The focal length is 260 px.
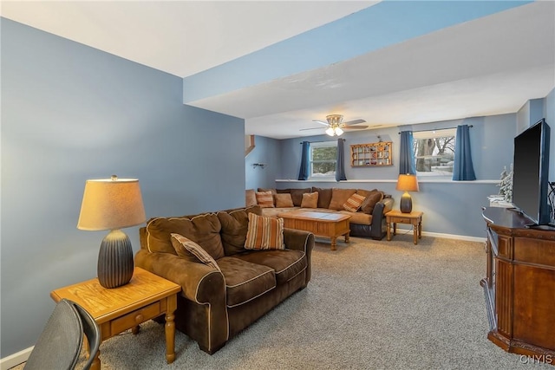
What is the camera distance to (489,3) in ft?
4.71

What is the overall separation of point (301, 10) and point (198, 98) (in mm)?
1496

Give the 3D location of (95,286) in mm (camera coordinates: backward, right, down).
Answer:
(-1831, -1261, 704)

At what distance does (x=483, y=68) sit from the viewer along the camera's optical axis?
2111 mm

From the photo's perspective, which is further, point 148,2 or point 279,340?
point 279,340

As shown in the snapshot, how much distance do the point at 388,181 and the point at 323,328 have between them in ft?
14.2

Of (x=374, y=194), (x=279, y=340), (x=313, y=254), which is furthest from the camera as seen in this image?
(x=374, y=194)

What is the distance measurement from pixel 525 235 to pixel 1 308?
3643 millimetres

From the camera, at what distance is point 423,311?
245 centimetres

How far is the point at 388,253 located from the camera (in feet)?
13.9

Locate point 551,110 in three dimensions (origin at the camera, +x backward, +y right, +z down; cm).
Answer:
(-308, 319, -87)

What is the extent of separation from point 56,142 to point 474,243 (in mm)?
6025

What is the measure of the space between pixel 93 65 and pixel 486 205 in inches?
236

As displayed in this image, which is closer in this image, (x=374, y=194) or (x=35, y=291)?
(x=35, y=291)

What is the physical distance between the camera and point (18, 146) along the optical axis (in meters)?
1.90

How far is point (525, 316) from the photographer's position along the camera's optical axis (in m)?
1.85

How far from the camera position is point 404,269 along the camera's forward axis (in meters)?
3.52

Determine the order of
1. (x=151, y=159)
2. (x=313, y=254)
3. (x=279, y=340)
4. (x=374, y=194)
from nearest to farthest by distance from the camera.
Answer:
(x=279, y=340) → (x=151, y=159) → (x=313, y=254) → (x=374, y=194)

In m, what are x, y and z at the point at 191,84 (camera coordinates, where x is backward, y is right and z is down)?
(-2.92, -0.96, -1.11)

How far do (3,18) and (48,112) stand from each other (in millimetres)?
643

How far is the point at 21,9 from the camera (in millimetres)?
1766

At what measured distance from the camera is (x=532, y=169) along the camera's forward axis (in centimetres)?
205

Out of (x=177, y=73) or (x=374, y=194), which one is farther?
(x=374, y=194)
